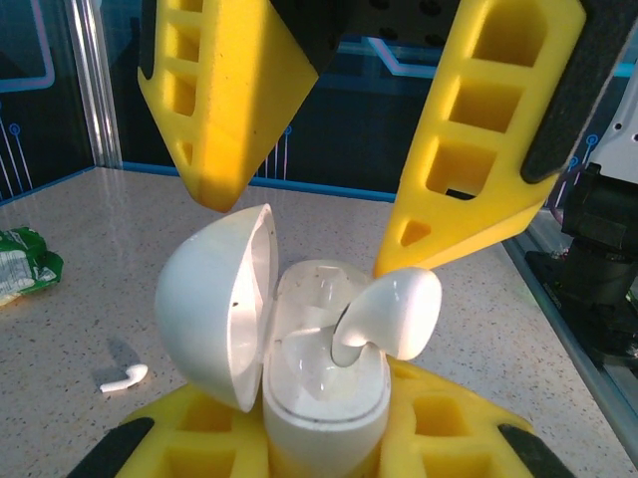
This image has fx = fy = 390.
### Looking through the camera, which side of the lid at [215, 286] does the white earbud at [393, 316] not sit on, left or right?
Left.

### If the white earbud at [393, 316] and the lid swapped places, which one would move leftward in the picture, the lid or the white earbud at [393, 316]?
The white earbud.

